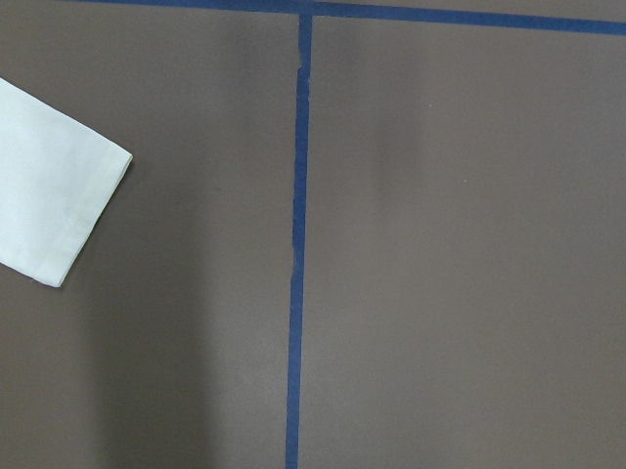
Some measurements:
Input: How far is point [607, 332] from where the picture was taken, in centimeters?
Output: 37.4 centimeters
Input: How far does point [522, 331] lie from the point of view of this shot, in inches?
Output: 14.5 inches
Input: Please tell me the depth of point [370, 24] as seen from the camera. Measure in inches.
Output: 13.6 inches
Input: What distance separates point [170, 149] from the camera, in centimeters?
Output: 34.0 centimeters
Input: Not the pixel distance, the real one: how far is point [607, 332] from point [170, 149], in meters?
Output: 0.382 meters
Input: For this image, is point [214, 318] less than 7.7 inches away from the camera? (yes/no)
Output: No
